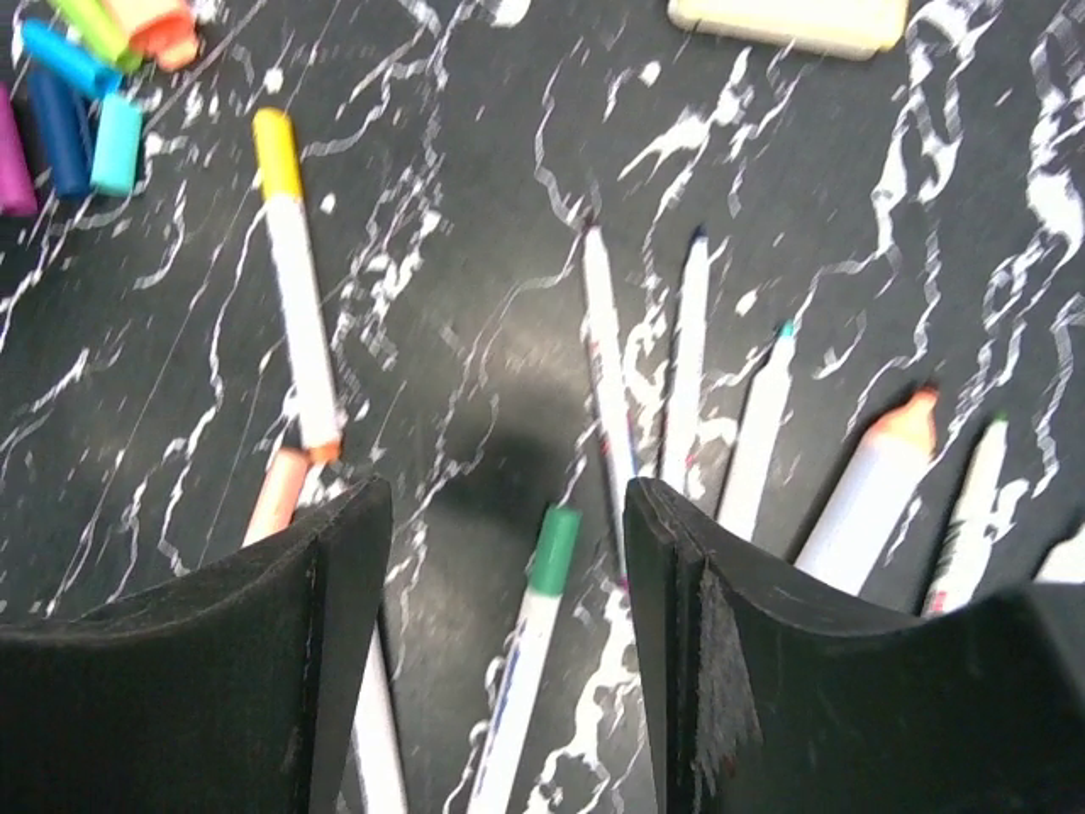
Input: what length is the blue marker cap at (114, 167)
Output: Roughly 3.3 cm.
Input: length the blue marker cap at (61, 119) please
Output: I make the blue marker cap at (61, 119) about 4.2 cm.
